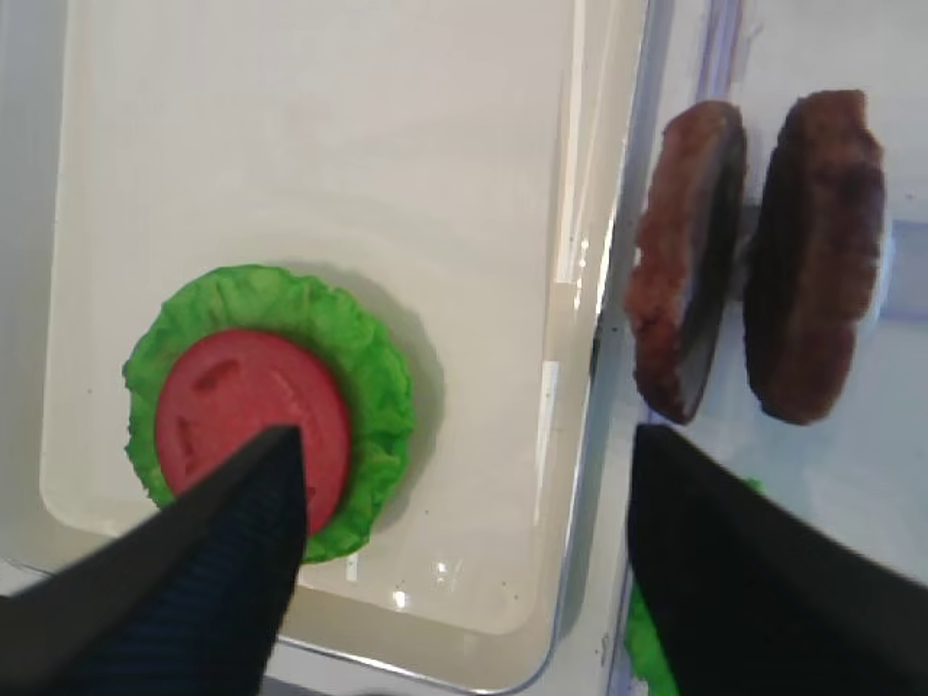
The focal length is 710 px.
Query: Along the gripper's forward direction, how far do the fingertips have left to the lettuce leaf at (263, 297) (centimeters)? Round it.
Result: Approx. 15 centimeters.
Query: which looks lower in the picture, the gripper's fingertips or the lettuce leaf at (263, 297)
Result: In the picture, the gripper's fingertips appear lower than the lettuce leaf at (263, 297).
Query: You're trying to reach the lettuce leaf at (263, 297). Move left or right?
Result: It's left for the lettuce leaf at (263, 297).
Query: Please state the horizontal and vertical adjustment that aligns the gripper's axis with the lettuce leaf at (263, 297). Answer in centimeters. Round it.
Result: It's 8 centimeters to the left and 2 centimeters down in the gripper's frame.
